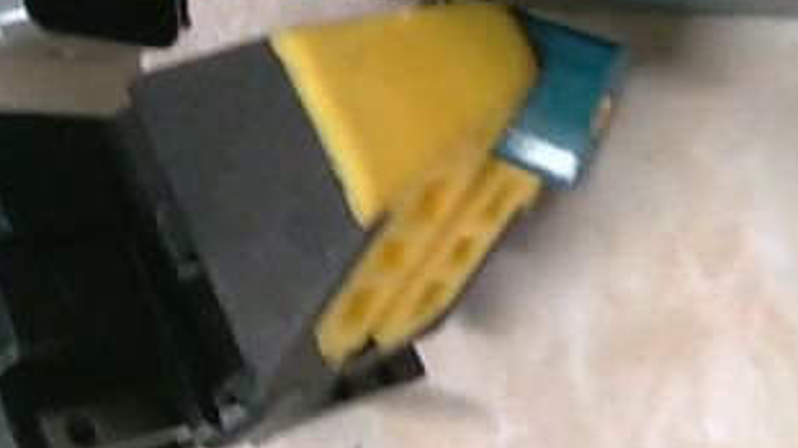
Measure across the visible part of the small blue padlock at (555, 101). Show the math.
Actual size ≈ 2.4 cm
Endpoints: (535, 173), (576, 32)
Size in the image = √((576 − 535)² + (173 − 32)²) = 147 px
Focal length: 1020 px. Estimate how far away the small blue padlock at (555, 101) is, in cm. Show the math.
Depth = focal length × actual size ÷ size in the image = 1020 × 2.4 ÷ 147 = 16.7 cm
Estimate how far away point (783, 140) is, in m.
0.167
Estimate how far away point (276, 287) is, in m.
0.162
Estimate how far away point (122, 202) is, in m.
0.184
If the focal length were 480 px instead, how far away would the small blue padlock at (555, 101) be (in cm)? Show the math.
Depth = focal length × actual size ÷ size in the image = 480 × 2.4 ÷ 147 = 7.8 cm
